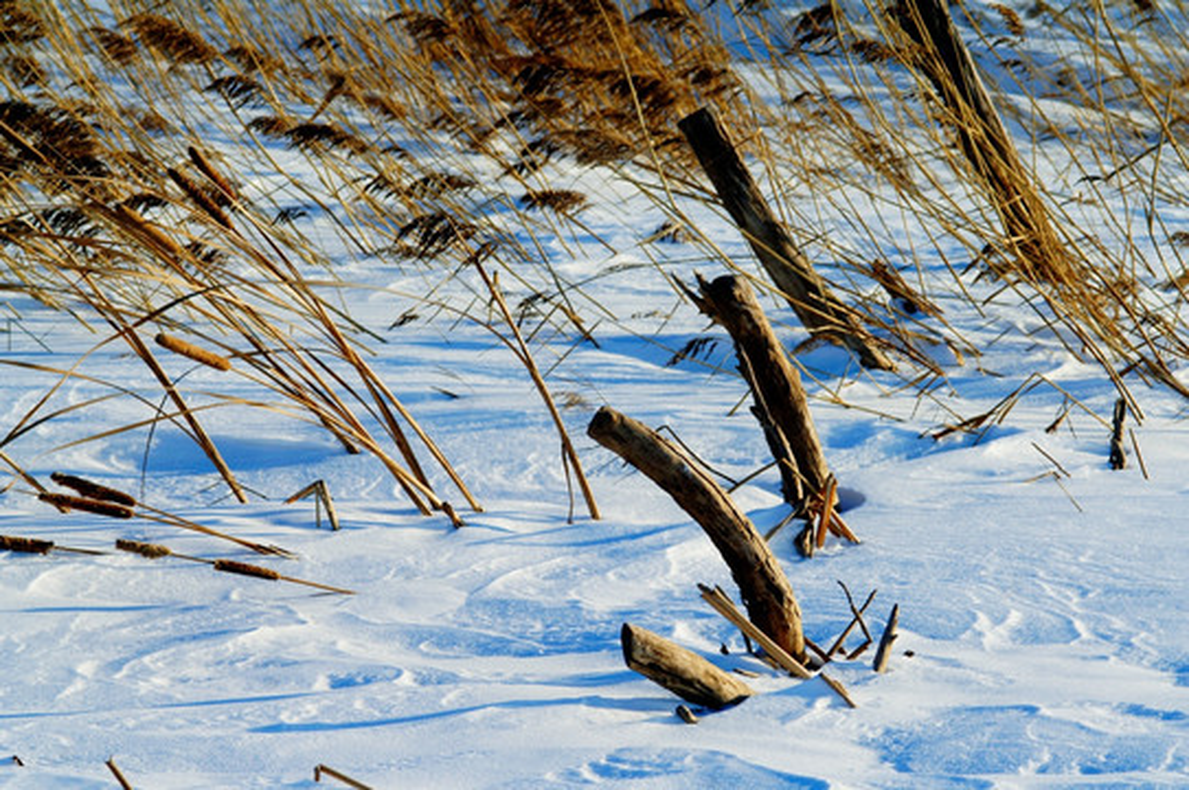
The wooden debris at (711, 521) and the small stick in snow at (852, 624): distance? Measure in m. Approx. 0.27 meters.
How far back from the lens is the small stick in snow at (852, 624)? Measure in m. Approx. 2.41 meters.
